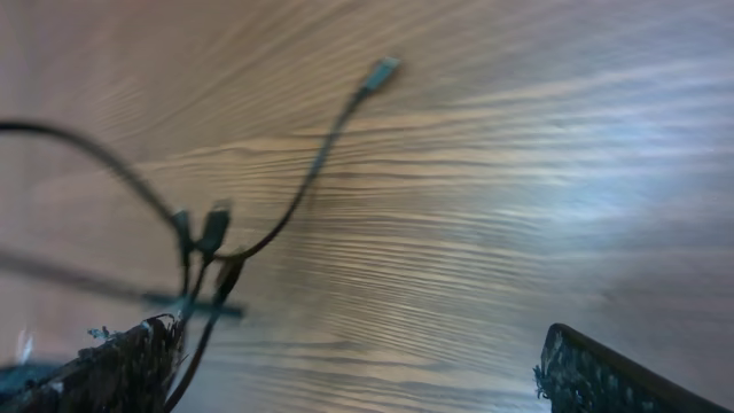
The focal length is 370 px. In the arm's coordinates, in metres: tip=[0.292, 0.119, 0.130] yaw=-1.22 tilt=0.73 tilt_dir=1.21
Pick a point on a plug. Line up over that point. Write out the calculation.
Plug: at (384, 72)
Where the gripper would land: (504, 270)
Offset right in the image ~ -0.080 m
Offset up in the image ~ 0.130 m
Image right, in the arm's axes = (cos(yaw), sin(yaw)) = (cos(-1.22), sin(-1.22)) = (0.344, -0.939)
Image up, in the arm's axes = (-sin(yaw), cos(yaw)) = (0.939, 0.344)
Move = offset right * image right + offset up * image up = -0.080 * (0.344, -0.939) + 0.130 * (0.939, 0.344) = (0.095, 0.120) m
New position = tip + move = (0.292, 0.119) + (0.095, 0.120) = (0.387, 0.239) m
Distance to move = sqrt(0.095**2 + 0.120**2) = 0.153 m
Lined up before moving (within 0.02 m)? 0.153 >= 0.02, so no
